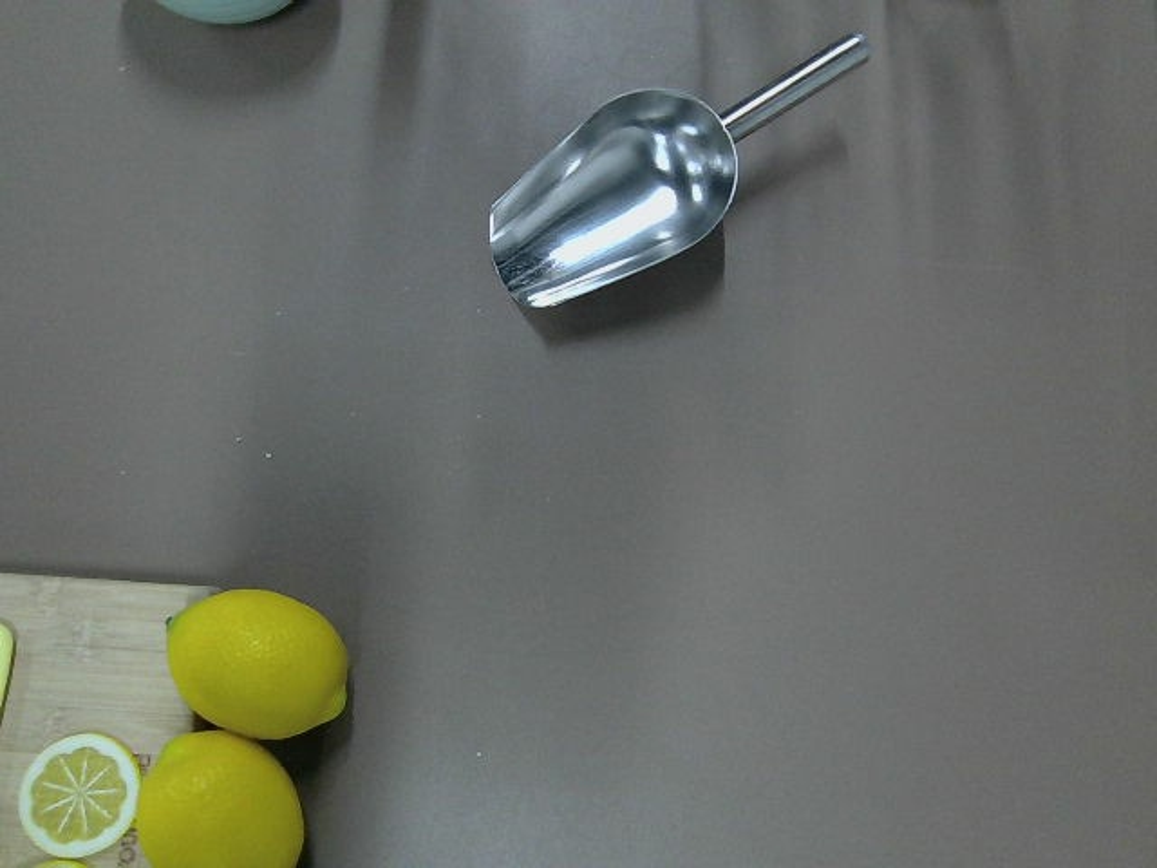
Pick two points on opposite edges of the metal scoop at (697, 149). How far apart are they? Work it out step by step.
True size ≈ 21.1 cm
Endpoints: (492, 252), (825, 86)
Apparent size = sqrt((825 - 492)^2 + (252 - 86)^2) = 372 px
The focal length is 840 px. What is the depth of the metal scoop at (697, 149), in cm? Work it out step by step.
Depth = focal length * true size / apparent size = 840 * 21.1 / 372 = 47.6 cm
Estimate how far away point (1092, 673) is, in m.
0.460
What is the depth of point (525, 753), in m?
0.442
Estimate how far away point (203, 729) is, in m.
0.425
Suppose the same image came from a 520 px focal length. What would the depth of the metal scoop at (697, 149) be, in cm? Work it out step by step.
Depth = focal length * true size / apparent size = 520 * 21.1 / 372 = 29.5 cm
